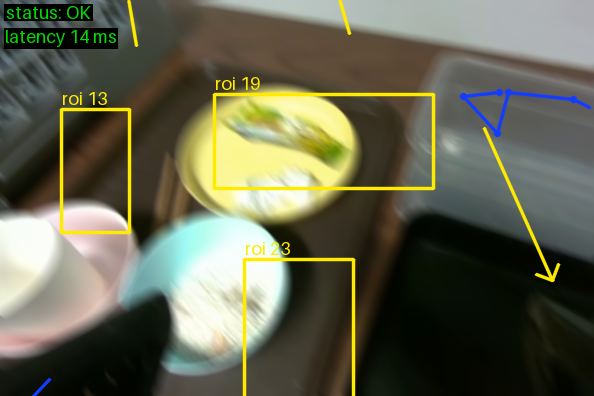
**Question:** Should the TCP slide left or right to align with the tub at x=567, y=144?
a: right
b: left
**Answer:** a

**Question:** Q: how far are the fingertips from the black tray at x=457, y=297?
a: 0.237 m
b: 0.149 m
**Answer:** a

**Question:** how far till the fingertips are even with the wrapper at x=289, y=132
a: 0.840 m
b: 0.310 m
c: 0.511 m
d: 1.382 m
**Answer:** b

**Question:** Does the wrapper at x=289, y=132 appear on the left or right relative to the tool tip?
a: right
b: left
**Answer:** b

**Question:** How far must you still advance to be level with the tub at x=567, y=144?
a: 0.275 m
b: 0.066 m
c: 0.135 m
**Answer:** a

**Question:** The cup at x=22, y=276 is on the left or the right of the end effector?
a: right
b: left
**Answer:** b

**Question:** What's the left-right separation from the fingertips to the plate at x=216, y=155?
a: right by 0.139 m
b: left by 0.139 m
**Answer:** b

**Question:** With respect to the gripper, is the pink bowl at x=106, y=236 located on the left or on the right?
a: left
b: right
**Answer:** a

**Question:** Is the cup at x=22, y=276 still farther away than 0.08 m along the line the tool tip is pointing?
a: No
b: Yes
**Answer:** b

